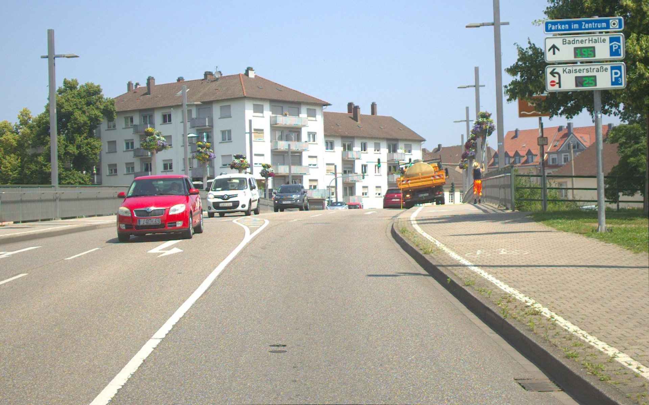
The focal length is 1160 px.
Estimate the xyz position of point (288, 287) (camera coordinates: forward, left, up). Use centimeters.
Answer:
(1568, 45, -120)

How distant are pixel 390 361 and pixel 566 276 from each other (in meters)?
5.80

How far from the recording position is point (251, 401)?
26.1ft

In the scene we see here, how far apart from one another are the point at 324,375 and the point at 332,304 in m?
4.63

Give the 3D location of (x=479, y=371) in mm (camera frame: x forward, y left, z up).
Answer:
(9277, -1258, -1378)

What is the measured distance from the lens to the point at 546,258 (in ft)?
58.1

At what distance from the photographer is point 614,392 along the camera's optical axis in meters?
7.73

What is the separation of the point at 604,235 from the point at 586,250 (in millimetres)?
2612

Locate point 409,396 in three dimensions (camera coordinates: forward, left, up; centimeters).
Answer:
(820, -62, -139)

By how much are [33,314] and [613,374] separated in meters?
7.08

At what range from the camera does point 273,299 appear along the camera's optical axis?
46.5 ft

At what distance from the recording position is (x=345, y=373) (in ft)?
29.8

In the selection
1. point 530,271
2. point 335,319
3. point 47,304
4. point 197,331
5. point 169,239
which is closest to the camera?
point 197,331

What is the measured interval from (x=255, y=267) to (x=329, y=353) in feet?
27.7

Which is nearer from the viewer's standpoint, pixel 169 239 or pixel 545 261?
pixel 545 261

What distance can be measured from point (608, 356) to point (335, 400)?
91.1 inches

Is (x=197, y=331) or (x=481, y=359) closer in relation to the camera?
(x=481, y=359)

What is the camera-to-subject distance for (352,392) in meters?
8.29

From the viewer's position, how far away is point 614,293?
12.8 metres

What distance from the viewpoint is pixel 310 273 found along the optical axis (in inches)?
689

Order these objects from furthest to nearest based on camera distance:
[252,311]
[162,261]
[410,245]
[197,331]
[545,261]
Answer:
[410,245] → [162,261] → [545,261] → [252,311] → [197,331]

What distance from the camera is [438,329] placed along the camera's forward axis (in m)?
11.5

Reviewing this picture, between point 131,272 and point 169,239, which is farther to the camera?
point 169,239
